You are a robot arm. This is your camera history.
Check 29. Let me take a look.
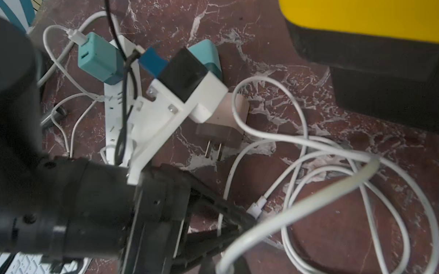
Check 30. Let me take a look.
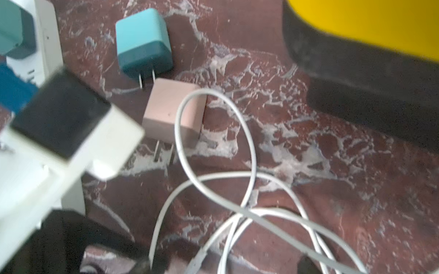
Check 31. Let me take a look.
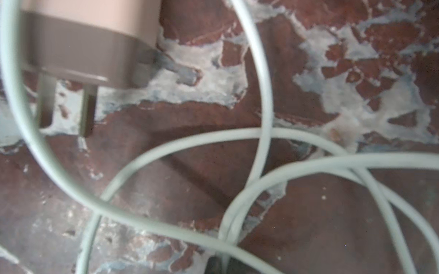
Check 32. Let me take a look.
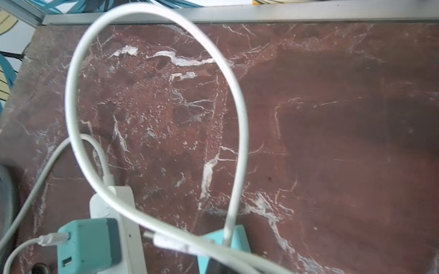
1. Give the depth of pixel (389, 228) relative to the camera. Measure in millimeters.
175mm
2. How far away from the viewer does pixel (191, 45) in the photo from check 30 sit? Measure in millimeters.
219mm
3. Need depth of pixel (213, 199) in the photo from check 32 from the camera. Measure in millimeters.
239mm
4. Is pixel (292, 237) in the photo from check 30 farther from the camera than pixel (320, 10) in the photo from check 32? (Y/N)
N
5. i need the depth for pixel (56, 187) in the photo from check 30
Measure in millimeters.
104mm
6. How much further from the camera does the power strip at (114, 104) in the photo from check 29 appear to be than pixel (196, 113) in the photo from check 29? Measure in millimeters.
127mm
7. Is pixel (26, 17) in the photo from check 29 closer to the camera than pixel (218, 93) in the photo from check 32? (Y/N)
N
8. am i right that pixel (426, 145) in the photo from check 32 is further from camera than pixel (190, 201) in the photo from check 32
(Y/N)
N
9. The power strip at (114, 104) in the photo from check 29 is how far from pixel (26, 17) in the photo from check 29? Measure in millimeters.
501mm
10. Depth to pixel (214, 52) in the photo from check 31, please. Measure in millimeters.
85mm
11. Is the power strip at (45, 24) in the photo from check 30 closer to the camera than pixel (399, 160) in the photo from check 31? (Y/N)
N
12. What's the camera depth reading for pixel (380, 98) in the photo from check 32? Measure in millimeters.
195mm
